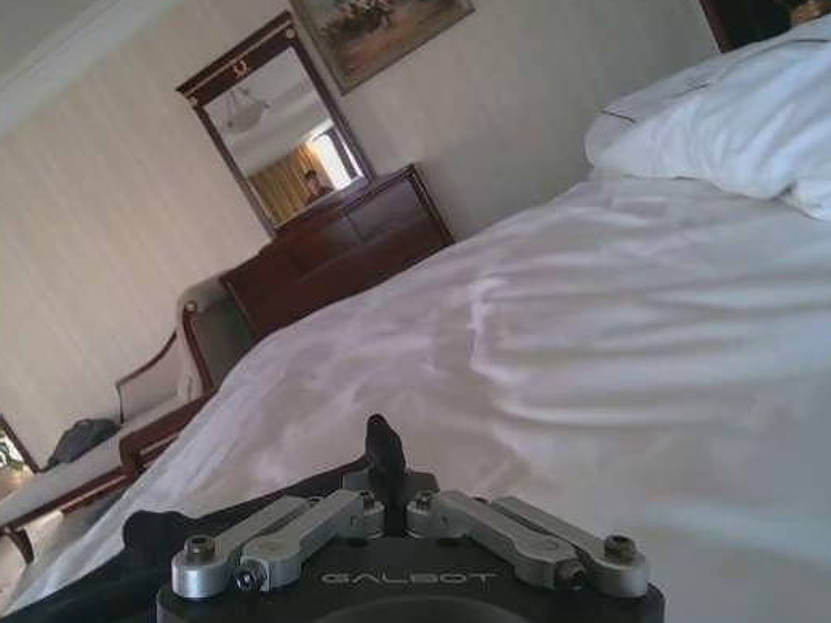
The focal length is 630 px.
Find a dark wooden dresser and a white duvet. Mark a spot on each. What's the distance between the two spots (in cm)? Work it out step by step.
Dark wooden dresser: pixel (354, 242), depth ≈ 316.4 cm
White duvet: pixel (642, 359), depth ≈ 49.0 cm
Gap in the image plane ≈ 55.9 cm
Depth gap = 316.4 - 49.0 = 267.4 cm
Distance = √(gap in the image plane² + depth gap²) = √(55.9² + 267.4²) = 273.2 cm
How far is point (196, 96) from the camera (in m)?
3.457
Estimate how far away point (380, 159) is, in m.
3.473
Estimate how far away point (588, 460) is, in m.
0.420
